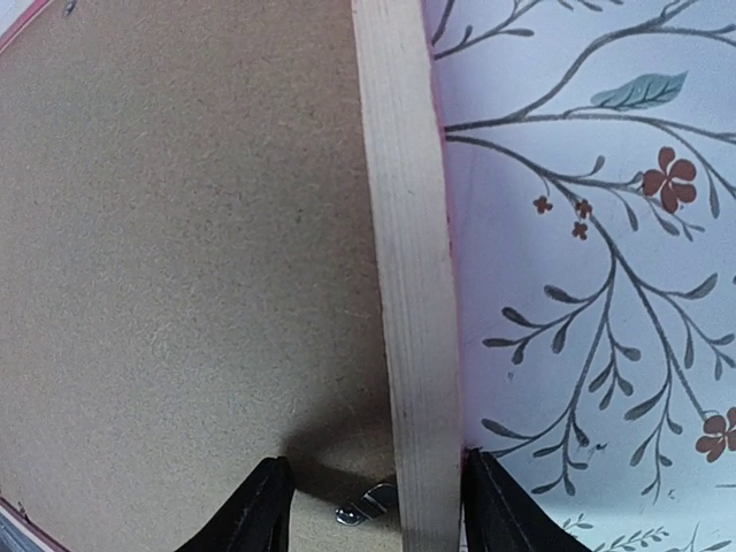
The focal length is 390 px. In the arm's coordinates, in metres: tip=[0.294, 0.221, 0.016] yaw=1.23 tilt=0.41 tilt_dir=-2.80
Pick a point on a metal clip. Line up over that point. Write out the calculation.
Metal clip: pixel (382, 497)
Where the gripper would land: (377, 470)
Offset right in the picture: about 0.001 m
Offset up in the picture: about -0.010 m
Picture right, in the arm's axes = (cos(yaw), sin(yaw)) = (cos(1.23), sin(1.23)) = (0.334, 0.942)
Picture up, in the arm's axes = (-sin(yaw), cos(yaw)) = (-0.942, 0.334)
Move = offset right * picture right + offset up * picture up = 0.001 * (0.334, 0.942) + (-0.010) * (-0.942, 0.334) = (0.010, -0.002) m
New position = tip + move = (0.294, 0.221) + (0.010, -0.002) = (0.304, 0.219) m
Distance to move = sqrt(0.010^2 + (-0.002)^2) = 0.010 m
Lined up to begin with (within 0.02 m)? 0.010 < 0.02, so yes
